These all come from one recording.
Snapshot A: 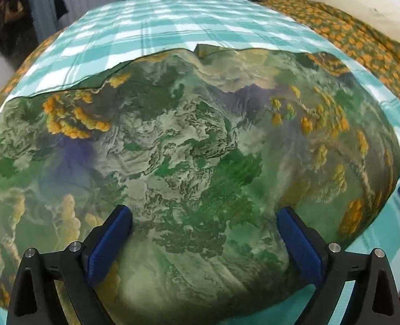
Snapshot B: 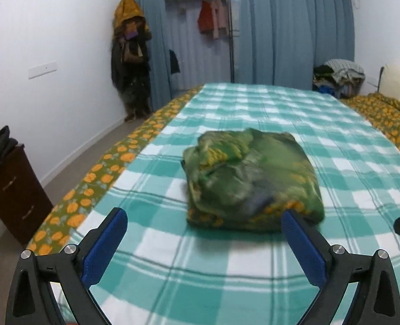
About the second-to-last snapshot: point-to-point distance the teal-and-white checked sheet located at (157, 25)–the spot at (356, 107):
56.0 centimeters
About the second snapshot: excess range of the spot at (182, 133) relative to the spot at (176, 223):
34.5 centimeters
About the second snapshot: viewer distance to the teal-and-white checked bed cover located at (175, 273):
24.0 centimeters
